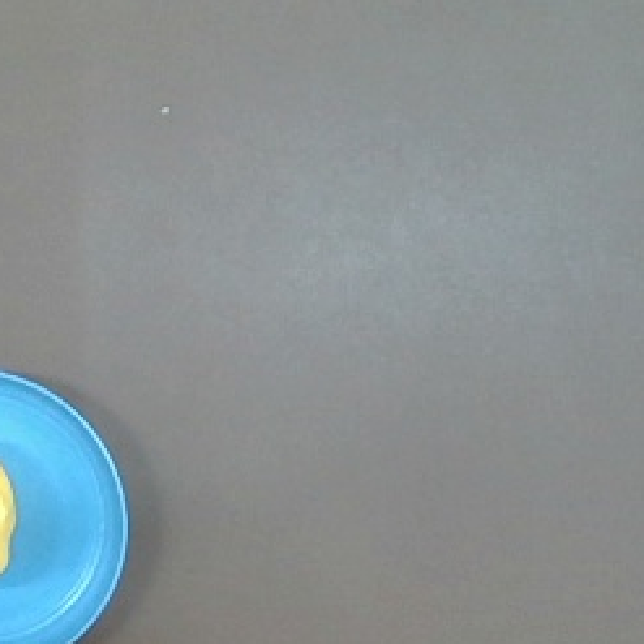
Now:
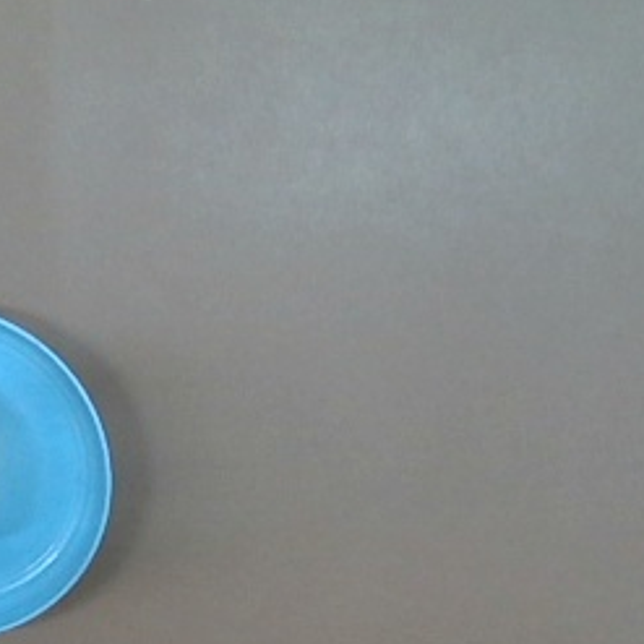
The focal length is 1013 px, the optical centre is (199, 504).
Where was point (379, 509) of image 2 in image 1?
[370, 561]
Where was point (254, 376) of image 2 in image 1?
[256, 438]
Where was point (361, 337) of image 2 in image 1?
[352, 404]
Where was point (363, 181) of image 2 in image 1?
[353, 268]
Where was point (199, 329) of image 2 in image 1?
[208, 396]
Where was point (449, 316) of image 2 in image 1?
[430, 386]
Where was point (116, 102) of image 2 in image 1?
[138, 199]
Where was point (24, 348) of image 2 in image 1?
[52, 410]
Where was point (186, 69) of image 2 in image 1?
[199, 172]
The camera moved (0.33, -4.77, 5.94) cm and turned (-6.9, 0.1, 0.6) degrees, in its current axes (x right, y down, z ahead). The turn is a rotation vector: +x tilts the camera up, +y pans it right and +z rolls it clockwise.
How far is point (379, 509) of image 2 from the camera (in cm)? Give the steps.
Same point in image 1: (370, 561)
Lens distortion: small
With the camera's turn undone = (370, 561) rotated by (6.9, -0.1, -0.6) degrees = (368, 437)
Parallax in y = 437 - 509 = -72 px
Pixels from centre = 437 - 504 = -67 px
Depth = (focal length * move down - pixels from centre * move ahead) / parallax = (1013 * (-4.77) - (-67) * 5.94) / (-72) = (-4832.01 - (-397.98)) / (-72) = -4434.03 / (-72) = 61.6 cm
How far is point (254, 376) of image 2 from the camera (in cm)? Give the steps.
Same point in image 1: (256, 438)
Lens distortion: small
With the camera's turn undone = (256, 438) rotated by (6.9, -0.1, -0.6) degrees = (254, 313)
Parallax in y = 313 - 376 = -63 px
Pixels from centre = 313 - 504 = -191 px
Depth = (focal length * move down - pixels from centre * move ahead) / parallax = (1013 * (-4.77) - (-191) * 5.94) / (-63) = (-4832.01 - (-1134.54)) / (-63) = -3697.47 / (-63) = 58.7 cm
